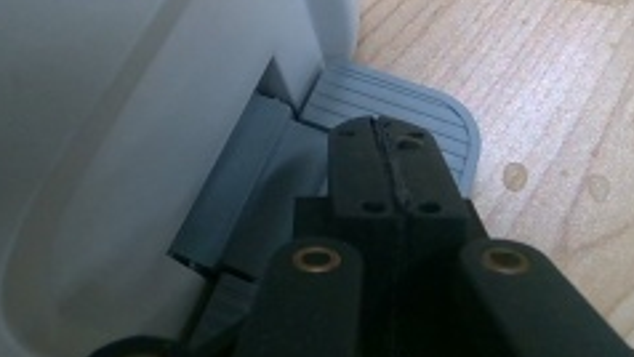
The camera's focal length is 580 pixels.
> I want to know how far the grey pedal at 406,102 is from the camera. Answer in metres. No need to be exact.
Roughly 0.12 metres.
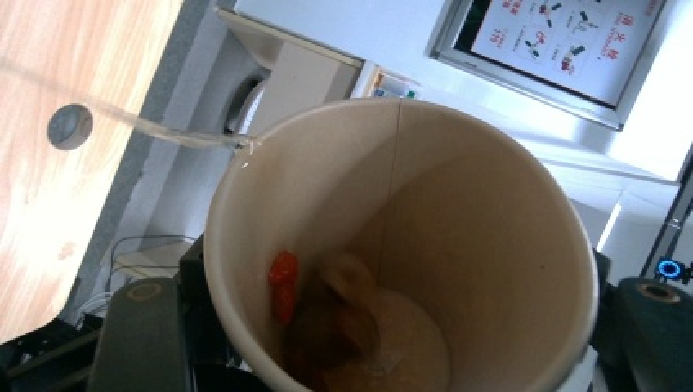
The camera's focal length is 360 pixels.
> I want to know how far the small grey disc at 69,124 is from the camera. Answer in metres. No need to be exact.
Roughly 0.35 metres.
